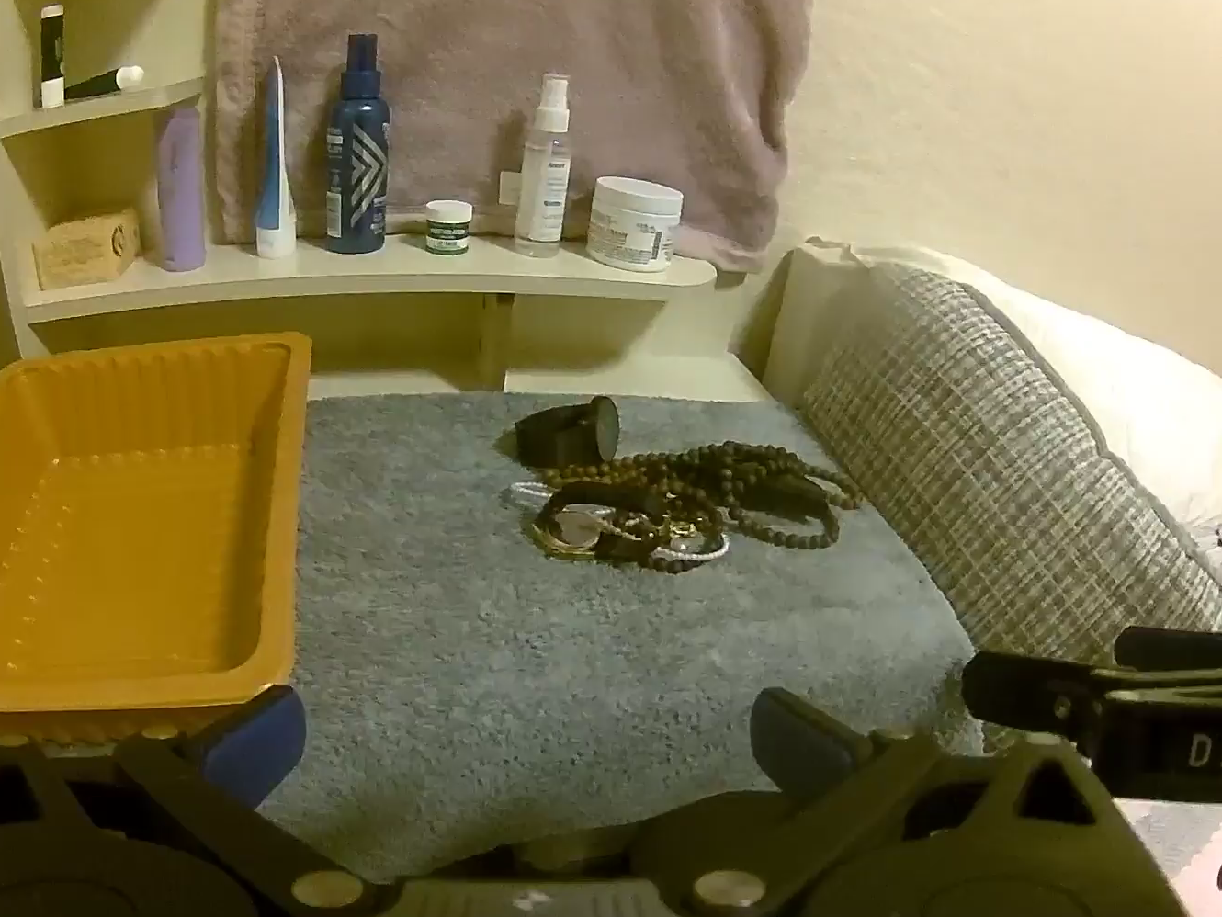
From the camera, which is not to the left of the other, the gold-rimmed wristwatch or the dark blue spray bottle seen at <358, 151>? The gold-rimmed wristwatch
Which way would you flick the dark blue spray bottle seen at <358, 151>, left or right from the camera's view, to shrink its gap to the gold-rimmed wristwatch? Right
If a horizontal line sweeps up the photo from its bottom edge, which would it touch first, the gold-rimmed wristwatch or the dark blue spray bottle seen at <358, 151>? The gold-rimmed wristwatch
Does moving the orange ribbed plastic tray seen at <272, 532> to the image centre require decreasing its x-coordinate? No
